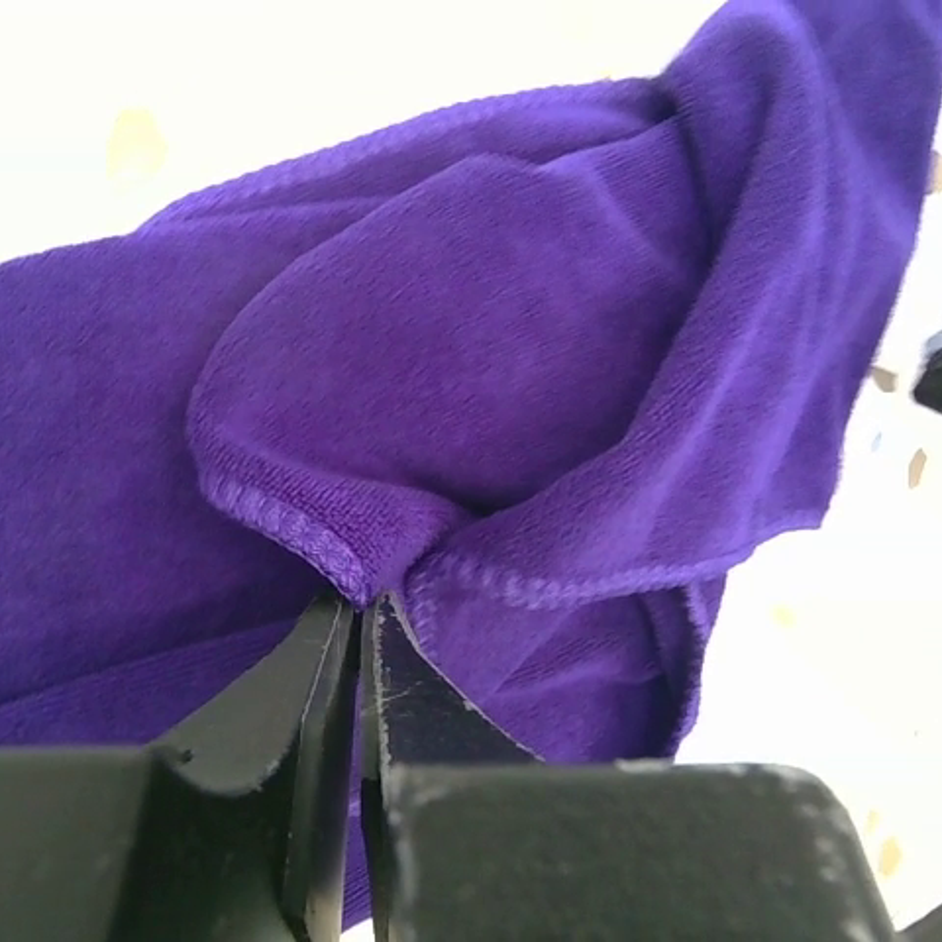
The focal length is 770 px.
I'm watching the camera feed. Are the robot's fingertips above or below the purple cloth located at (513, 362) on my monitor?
Below.
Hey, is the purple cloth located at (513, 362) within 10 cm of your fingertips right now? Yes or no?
Yes.
